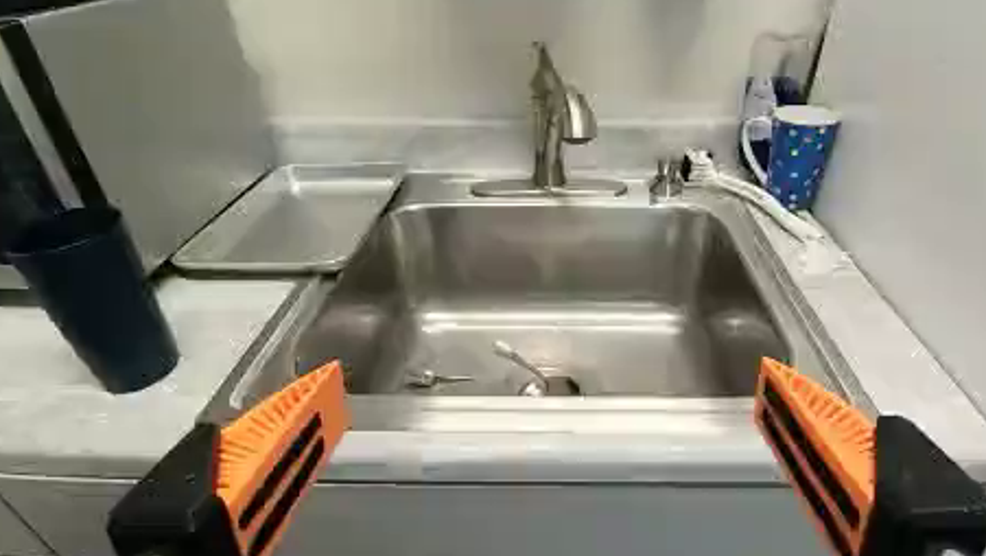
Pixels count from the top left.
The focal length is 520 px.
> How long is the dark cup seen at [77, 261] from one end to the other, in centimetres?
It measures roughly 17.8 cm.
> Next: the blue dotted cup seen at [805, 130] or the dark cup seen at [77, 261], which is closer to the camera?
That would be the dark cup.
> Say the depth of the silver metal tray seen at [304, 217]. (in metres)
0.802 m, roughly.
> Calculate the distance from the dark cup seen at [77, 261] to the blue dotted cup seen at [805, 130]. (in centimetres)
Around 82.5 cm.
